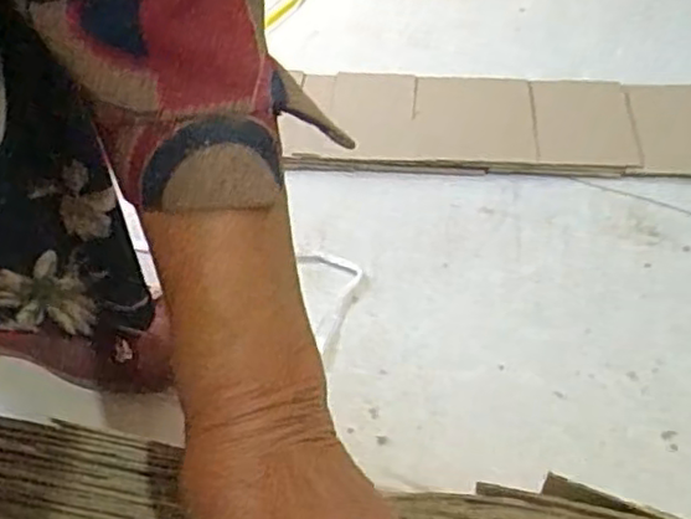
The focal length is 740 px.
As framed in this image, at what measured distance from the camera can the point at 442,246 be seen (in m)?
0.598

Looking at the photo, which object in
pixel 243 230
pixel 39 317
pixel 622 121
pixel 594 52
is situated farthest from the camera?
pixel 594 52

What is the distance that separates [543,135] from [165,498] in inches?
18.38

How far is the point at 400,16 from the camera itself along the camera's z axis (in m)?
0.840

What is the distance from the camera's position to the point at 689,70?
0.747 meters

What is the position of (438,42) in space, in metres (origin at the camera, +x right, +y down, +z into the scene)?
(0.101, -0.235, 0.803)

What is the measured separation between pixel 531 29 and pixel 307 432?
64.8cm

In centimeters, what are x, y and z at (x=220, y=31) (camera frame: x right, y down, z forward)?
(-4.2, -7.7, 24.8)

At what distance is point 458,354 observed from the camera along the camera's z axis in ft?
1.737

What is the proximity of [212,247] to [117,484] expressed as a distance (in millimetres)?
138

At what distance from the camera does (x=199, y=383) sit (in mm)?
261

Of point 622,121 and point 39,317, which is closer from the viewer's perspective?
point 39,317

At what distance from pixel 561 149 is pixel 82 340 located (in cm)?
42.3

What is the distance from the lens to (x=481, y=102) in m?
0.692

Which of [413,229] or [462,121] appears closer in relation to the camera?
[413,229]

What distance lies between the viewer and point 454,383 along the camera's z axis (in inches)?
20.21

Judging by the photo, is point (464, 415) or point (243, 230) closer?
point (243, 230)

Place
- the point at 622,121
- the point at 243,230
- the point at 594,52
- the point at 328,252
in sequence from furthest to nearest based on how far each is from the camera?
1. the point at 594,52
2. the point at 622,121
3. the point at 328,252
4. the point at 243,230

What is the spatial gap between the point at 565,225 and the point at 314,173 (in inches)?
8.71

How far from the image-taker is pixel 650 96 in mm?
695

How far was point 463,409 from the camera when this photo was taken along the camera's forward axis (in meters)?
0.501

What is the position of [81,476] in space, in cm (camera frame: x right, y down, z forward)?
(-12.1, 9.9, 33.4)

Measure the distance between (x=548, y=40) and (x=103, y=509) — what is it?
25.30 inches
